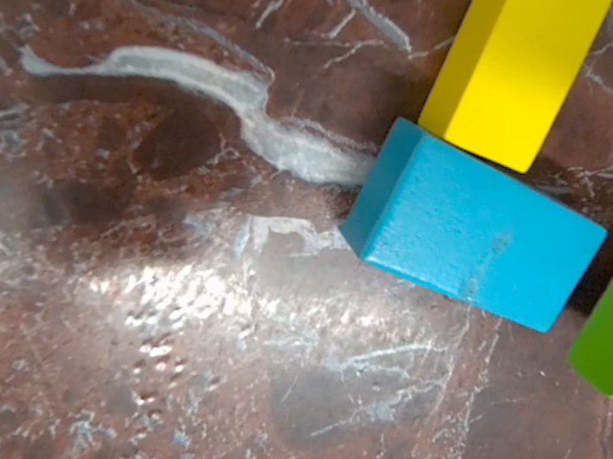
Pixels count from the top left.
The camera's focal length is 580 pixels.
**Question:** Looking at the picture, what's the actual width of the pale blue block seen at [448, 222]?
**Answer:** about 0.029 m

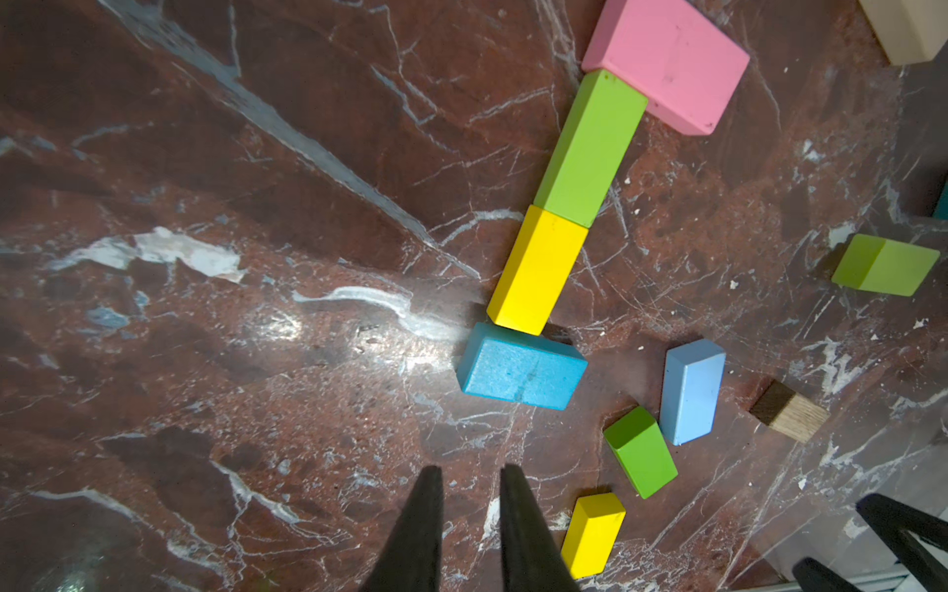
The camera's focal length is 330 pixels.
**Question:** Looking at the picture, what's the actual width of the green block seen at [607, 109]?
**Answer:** about 0.026 m

